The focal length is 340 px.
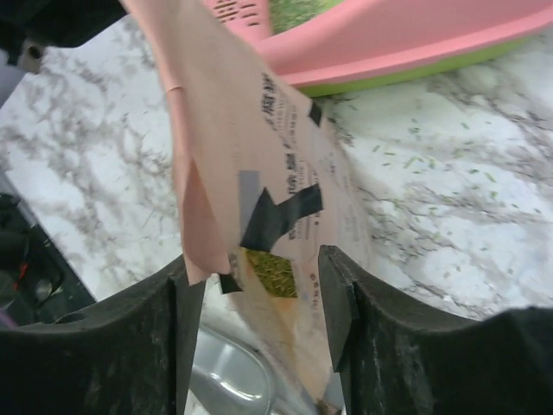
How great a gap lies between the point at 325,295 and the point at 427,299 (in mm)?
250

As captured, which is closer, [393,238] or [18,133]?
[393,238]

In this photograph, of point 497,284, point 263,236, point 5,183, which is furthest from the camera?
point 5,183

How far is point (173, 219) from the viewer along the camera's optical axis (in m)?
0.449

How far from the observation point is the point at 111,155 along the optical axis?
1.645ft

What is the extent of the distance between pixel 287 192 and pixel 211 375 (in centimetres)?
30.3

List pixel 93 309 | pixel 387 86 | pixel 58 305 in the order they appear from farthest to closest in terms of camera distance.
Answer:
pixel 58 305 → pixel 387 86 → pixel 93 309

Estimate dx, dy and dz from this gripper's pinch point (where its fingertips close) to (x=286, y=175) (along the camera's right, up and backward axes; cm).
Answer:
(1.2, 3.8, -4.5)

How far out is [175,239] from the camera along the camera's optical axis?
443 millimetres

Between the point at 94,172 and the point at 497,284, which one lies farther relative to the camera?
the point at 94,172

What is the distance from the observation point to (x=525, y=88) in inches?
13.44

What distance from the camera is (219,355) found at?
0.399 m

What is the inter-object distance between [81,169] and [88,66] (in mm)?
174

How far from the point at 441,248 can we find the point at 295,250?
216mm

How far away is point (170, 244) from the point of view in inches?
17.51

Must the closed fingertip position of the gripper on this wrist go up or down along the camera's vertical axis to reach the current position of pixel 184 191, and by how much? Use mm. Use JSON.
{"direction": "up", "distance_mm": 24}

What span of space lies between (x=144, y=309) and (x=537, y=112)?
0.404 metres

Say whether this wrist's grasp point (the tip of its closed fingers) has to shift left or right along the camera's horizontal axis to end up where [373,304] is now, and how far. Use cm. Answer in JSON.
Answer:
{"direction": "right", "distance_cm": 3.0}

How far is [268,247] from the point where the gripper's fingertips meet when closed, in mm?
23

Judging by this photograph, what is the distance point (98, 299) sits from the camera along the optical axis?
0.467 meters

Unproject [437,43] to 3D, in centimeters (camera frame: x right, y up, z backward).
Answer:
(13.9, 14.3, -29.2)

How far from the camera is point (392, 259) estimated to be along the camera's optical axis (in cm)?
35.6

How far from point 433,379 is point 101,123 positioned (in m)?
0.572

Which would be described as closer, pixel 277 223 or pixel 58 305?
pixel 277 223

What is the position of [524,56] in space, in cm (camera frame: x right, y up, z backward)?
(25.4, 15.7, -34.7)

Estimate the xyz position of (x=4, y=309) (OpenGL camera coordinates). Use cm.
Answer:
(-42.1, -15.5, -51.8)

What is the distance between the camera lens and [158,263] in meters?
0.446
